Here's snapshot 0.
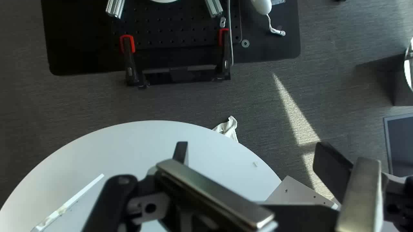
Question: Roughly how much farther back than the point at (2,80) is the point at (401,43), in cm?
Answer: 26 centimetres

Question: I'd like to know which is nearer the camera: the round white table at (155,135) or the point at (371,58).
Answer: the round white table at (155,135)

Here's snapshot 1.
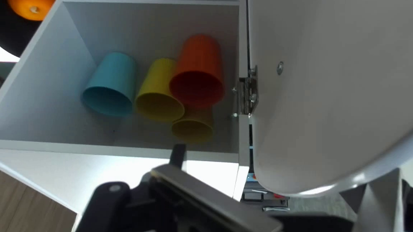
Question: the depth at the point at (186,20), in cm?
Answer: 37 centimetres

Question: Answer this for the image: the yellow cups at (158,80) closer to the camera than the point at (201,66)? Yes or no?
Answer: no

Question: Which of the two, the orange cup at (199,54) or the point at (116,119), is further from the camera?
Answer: the point at (116,119)

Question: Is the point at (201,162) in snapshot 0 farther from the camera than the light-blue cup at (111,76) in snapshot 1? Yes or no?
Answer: yes

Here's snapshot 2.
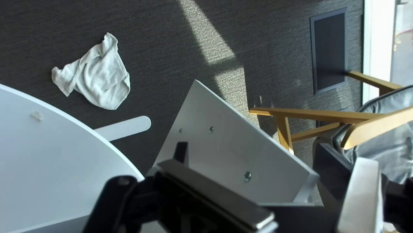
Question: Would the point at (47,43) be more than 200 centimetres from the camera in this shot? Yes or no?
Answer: no

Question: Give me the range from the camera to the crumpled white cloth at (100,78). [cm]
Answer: 115 centimetres

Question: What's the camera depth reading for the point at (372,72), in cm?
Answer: 164 centimetres

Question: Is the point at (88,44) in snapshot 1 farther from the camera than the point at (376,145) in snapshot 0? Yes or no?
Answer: no

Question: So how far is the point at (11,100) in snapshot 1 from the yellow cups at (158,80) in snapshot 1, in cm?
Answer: 18 centimetres

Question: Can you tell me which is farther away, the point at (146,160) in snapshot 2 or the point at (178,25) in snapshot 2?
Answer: the point at (146,160) in snapshot 2

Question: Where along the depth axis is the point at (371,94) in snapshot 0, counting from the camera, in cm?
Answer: 171 centimetres

